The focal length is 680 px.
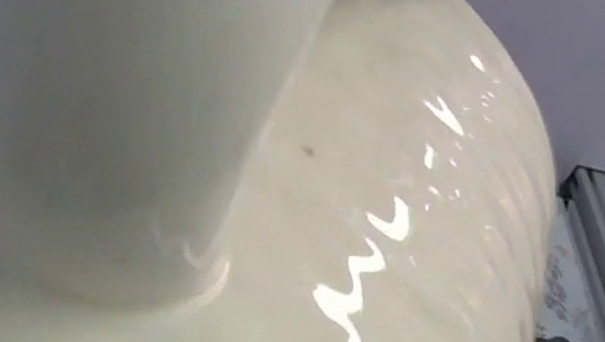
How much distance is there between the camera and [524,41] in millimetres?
668

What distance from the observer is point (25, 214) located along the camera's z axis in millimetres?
44

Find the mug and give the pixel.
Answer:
(241, 305)

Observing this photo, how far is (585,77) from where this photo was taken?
27.14 inches

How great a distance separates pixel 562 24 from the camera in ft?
2.14

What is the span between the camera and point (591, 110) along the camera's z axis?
716mm

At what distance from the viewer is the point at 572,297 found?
0.61 m
